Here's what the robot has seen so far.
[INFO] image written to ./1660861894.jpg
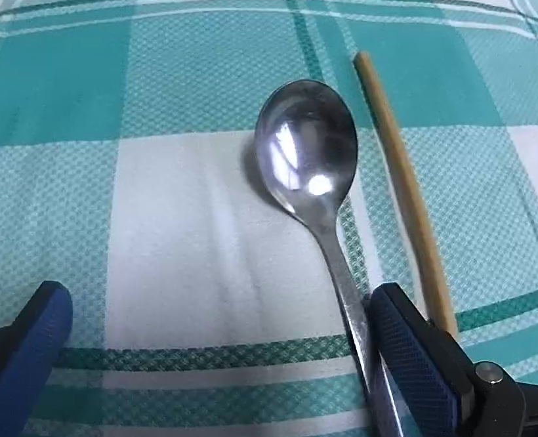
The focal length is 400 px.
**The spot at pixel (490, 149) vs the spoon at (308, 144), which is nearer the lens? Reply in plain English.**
The spoon at (308, 144) sits closer.

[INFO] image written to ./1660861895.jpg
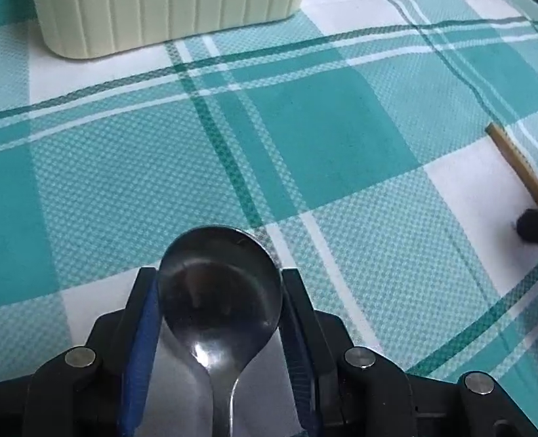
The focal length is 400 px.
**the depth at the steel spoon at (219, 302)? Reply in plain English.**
Depth: 4.1 in.

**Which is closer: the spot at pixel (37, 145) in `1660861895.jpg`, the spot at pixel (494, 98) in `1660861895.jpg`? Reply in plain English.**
Should be the spot at pixel (37, 145) in `1660861895.jpg`.

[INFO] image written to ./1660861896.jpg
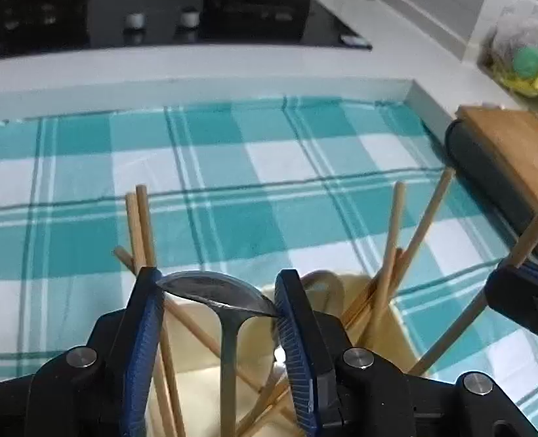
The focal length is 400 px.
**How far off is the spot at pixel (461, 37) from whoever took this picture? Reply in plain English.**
The spot at pixel (461, 37) sits about 30.0 in away.

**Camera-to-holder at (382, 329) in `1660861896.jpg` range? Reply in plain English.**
I'd say 9.9 in.

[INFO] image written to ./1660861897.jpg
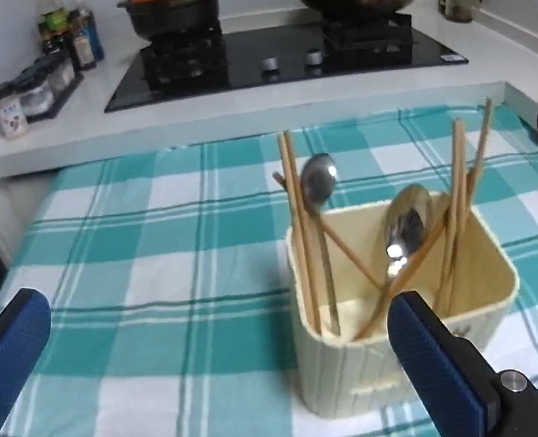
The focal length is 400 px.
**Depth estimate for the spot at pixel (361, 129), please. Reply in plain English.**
Roughly 26.2 in.

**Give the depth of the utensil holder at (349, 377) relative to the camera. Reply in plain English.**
About 10.4 in from the camera.

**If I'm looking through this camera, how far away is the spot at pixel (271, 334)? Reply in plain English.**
Somewhere near 15.4 in.

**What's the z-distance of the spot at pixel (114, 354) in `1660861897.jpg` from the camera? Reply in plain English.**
Estimated at 14.9 in.

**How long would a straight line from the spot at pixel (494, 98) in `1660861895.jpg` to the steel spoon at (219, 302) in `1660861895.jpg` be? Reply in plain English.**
Roughly 9.0 in in a straight line.

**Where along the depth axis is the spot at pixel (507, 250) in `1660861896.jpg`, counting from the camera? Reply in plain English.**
Close to 19.6 in.

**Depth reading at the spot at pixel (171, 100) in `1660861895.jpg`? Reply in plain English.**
I'd estimate 7.1 in.

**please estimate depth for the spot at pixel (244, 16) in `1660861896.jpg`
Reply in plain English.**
Roughly 26.7 in.

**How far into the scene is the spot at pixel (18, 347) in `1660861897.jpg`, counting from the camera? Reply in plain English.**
Around 3.4 in.

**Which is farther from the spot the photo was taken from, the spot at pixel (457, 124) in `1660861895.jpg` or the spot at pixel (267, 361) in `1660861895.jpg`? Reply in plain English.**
The spot at pixel (457, 124) in `1660861895.jpg`, by depth.

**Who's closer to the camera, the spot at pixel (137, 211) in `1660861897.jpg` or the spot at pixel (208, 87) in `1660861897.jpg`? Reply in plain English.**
Pretty sure it's the spot at pixel (137, 211) in `1660861897.jpg`.

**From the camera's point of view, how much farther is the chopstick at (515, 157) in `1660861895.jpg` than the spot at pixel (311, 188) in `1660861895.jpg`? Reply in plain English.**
Close to 1.5 in.

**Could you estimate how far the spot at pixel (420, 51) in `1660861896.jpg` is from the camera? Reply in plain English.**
The spot at pixel (420, 51) in `1660861896.jpg` sits about 29.9 in away.

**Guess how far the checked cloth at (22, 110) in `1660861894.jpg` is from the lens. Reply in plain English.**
Around 5.5 in.

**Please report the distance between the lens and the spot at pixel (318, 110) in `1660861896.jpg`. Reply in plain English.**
Roughly 23.9 in.

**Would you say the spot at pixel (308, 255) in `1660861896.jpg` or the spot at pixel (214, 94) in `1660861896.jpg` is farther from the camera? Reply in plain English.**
Farther: the spot at pixel (214, 94) in `1660861896.jpg`

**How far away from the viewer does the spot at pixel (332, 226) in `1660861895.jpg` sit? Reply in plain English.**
Its depth is about 6.4 in.

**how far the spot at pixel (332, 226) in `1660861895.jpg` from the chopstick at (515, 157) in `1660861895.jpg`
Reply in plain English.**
I'd say 5.3 in.

